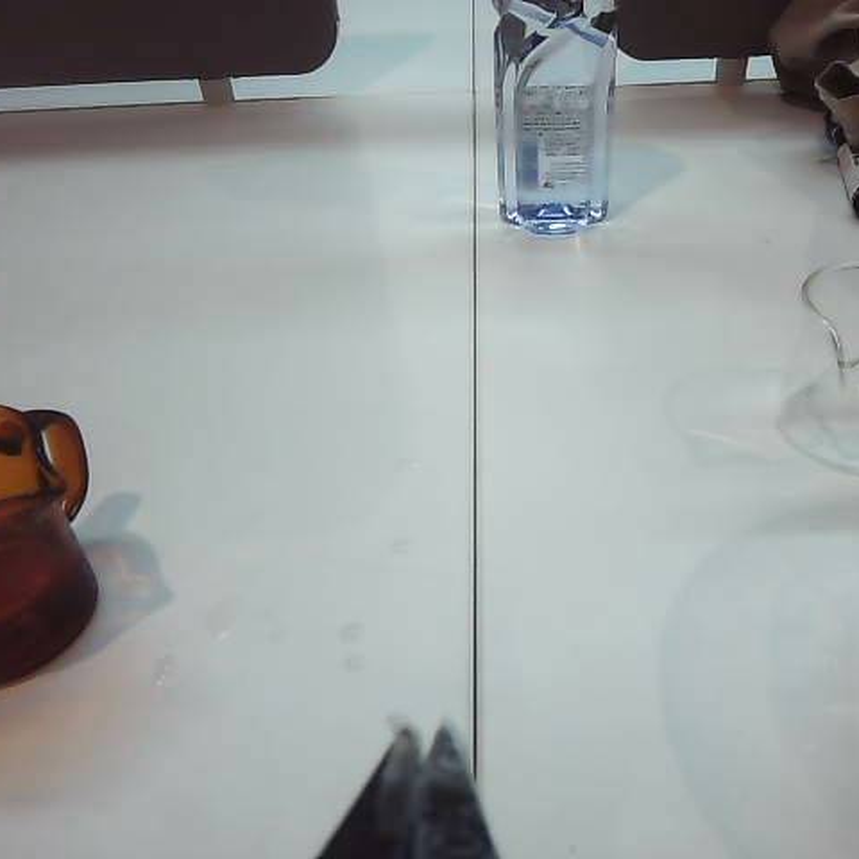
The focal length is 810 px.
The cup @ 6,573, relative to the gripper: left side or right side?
Left.
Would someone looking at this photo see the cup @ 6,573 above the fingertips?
Yes.
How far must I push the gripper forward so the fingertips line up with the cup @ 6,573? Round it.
10 centimeters.
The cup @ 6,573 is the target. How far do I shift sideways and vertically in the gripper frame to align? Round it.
13 centimeters left, 7 centimeters down.
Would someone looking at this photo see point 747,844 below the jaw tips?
Yes.
